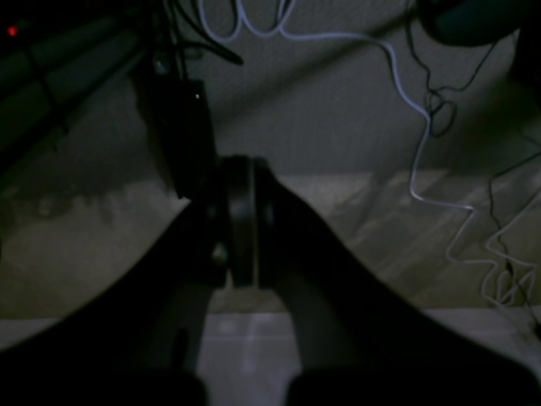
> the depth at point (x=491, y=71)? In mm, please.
Point (x=491, y=71) sits about 602 mm away.
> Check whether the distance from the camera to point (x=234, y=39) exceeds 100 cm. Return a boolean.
false
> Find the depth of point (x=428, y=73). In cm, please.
I'd say 59.3 cm.
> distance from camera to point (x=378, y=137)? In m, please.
Close to 0.667 m.
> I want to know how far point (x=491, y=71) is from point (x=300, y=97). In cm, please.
Around 35.9 cm, point to point.
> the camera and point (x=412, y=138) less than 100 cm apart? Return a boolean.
true
